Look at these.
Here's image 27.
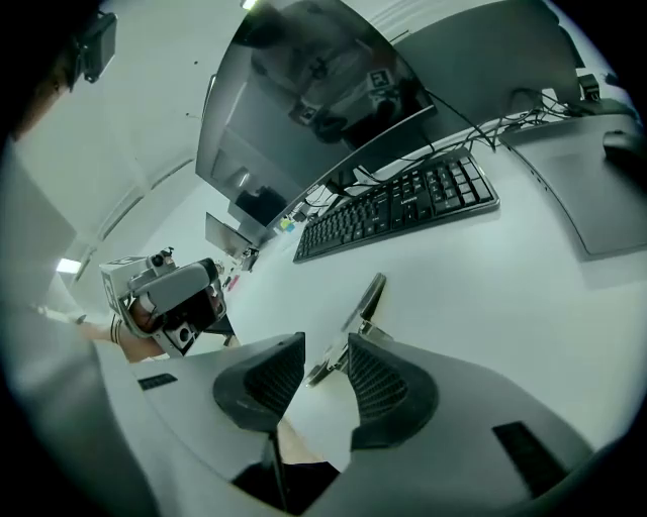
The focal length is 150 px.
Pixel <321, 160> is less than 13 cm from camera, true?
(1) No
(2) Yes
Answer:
(1) No
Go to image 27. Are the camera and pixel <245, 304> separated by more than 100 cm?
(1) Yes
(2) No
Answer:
(2) No
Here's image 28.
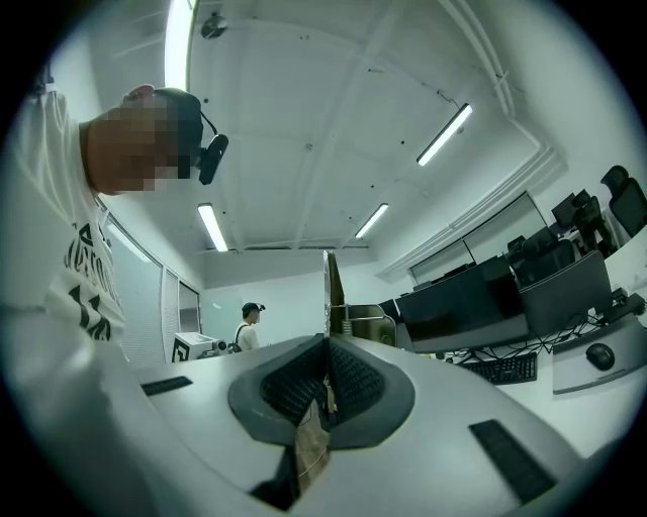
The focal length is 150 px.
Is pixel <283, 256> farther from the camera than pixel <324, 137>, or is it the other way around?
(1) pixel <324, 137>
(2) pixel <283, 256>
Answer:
(2) pixel <283, 256>
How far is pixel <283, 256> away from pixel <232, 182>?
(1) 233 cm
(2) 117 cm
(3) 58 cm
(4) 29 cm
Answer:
(1) 233 cm
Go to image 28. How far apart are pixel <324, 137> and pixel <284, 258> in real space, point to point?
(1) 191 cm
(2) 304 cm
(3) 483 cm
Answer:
(2) 304 cm
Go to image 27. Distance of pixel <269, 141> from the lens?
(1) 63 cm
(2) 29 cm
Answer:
(2) 29 cm
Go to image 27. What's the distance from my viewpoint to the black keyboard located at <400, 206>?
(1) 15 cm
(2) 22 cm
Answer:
(2) 22 cm
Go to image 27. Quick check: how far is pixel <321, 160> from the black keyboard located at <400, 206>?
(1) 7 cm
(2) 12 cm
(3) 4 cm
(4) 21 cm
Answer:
(4) 21 cm
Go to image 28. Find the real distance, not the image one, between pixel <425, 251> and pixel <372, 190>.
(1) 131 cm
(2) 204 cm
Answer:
(2) 204 cm
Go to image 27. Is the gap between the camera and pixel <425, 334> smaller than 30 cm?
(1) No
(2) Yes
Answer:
(2) Yes
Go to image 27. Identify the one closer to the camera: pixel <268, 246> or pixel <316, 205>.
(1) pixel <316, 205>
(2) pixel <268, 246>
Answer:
(1) pixel <316, 205>
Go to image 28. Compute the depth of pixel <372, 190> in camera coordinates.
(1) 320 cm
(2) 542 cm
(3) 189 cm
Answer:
(1) 320 cm
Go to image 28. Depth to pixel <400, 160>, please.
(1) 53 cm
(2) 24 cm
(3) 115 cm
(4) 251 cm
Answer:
(4) 251 cm
